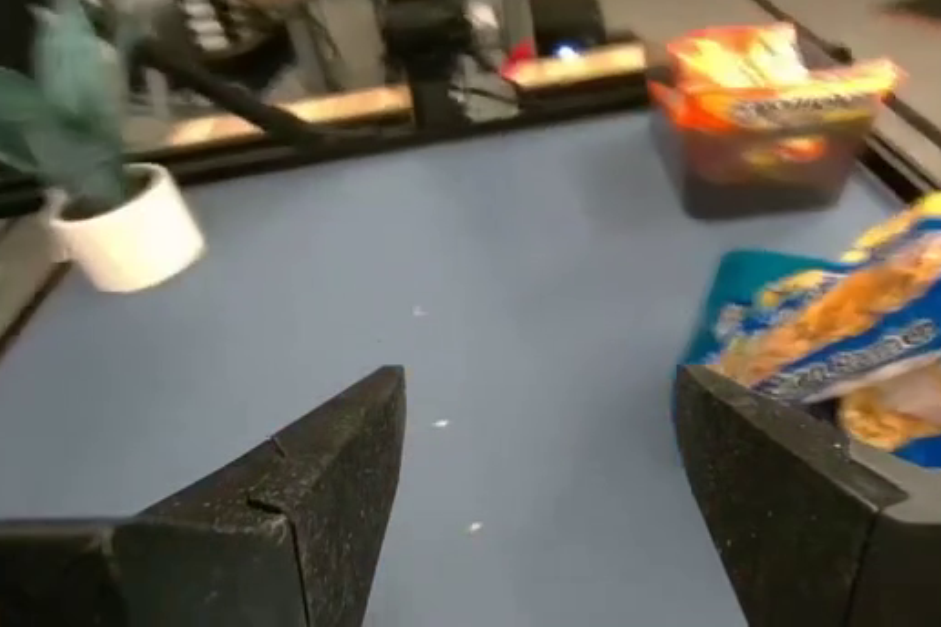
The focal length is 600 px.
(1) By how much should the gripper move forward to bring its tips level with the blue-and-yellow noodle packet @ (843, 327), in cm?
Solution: Around 11.2cm.
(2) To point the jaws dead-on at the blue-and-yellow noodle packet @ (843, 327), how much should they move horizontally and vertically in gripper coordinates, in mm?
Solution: Right by 120mm and down by 35mm.
